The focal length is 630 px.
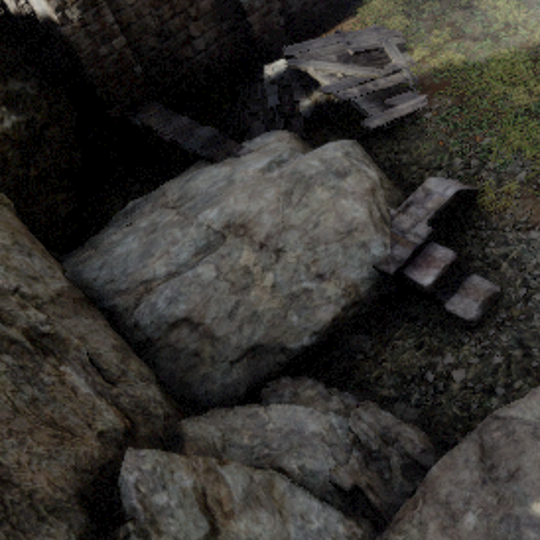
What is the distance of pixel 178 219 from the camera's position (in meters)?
13.1

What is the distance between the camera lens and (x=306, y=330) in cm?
1138

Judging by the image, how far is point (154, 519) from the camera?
24.3 ft

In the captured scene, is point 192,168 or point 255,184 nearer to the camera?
point 255,184

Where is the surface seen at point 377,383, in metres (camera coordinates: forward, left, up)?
(10.92, -1.84, -1.76)

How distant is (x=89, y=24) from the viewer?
51.3ft

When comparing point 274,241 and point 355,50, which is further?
point 355,50

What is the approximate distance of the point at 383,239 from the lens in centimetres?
1153

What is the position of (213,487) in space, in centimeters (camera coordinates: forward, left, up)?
(811, 57, -237)

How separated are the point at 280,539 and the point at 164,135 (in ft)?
35.8

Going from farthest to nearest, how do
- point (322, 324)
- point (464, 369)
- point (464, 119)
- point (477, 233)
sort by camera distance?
point (464, 119) → point (477, 233) → point (322, 324) → point (464, 369)

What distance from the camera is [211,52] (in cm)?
1868

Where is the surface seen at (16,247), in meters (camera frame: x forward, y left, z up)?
(11.59, 4.26, 0.53)

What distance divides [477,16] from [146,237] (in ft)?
39.2

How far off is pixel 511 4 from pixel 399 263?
34.3ft

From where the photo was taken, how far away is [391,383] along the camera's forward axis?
10.8 metres

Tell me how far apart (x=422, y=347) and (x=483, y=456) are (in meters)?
2.98

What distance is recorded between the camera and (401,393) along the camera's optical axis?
10.7 meters

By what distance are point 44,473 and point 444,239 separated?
7.95 m

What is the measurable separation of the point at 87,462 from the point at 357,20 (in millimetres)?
16440

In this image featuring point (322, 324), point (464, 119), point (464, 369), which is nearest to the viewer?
point (464, 369)

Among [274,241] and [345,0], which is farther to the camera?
[345,0]

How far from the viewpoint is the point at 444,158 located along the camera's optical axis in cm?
1382
